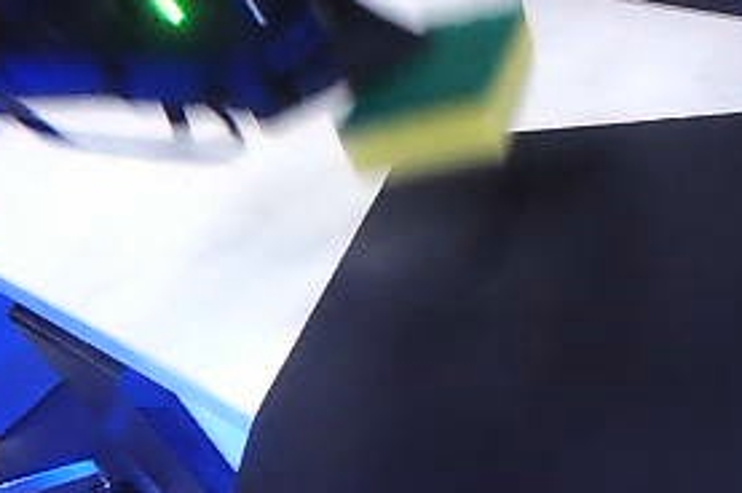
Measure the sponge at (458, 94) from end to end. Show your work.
Actual span: about 8.3 cm
Endpoints: (344, 125), (523, 78)
Span in pixels = sqrt((523 - 344)^2 + (125 - 78)^2) = 185 px
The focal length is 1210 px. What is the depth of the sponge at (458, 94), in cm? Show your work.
Depth = focal length * actual span / span in pixels = 1210 * 8.3 / 185 = 54.3 cm
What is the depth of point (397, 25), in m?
0.551
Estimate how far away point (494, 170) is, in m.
0.598
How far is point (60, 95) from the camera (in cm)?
45.9
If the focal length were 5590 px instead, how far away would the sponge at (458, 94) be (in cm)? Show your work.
Depth = focal length * actual span / span in pixels = 5590 * 8.3 / 185 = 250.8 cm
